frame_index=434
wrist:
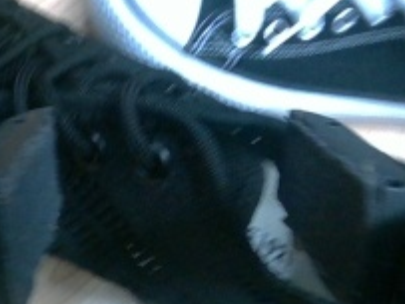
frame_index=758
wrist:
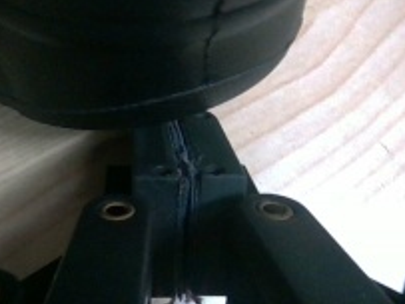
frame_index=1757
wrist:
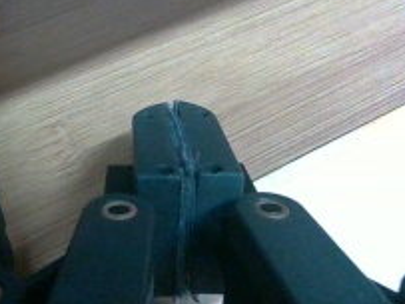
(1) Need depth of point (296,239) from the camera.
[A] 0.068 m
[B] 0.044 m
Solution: A
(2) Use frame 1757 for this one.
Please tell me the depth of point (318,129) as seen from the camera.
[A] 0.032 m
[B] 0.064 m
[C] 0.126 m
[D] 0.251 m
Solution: C
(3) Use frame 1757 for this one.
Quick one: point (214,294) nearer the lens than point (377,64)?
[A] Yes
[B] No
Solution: A
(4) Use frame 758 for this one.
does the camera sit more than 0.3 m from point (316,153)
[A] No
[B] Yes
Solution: A
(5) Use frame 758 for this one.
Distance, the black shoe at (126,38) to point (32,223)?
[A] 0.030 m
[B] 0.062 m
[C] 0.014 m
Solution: B
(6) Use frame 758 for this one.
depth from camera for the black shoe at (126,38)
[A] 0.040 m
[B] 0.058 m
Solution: B
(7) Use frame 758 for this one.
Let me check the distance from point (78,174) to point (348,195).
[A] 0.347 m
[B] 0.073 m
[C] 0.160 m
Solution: B
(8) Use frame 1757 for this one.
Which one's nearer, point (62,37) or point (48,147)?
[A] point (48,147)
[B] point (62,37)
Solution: A
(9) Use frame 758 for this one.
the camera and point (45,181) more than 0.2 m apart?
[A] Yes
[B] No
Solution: B
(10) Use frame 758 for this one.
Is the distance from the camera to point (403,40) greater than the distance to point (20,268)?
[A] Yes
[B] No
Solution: A
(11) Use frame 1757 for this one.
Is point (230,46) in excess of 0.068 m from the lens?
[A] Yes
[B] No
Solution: A
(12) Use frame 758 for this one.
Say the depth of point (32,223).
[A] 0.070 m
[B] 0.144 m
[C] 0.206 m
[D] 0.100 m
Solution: D
